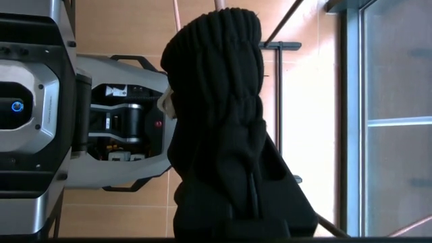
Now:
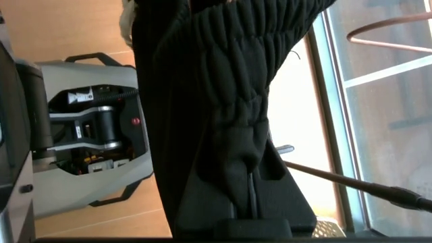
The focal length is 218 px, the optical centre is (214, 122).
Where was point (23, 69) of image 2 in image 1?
[79, 78]
